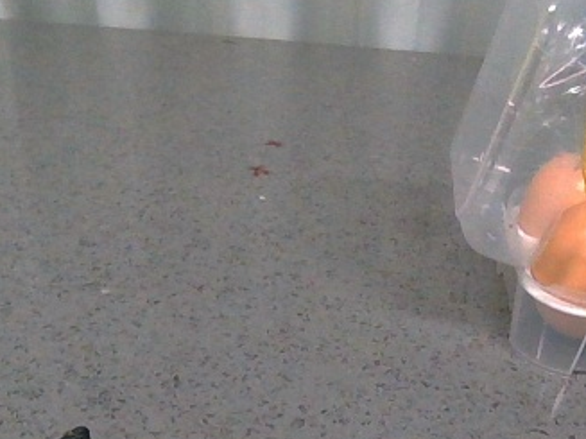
pixel (110,276) depth estimate - 32.6 cm
pixel (552,215) depth estimate - 28.1 cm
pixel (398,58) depth estimate - 72.4 cm
pixel (77,29) depth estimate - 76.8 cm
pixel (310,110) depth estimate - 55.9 cm
pixel (171,115) depth estimate - 53.1 cm
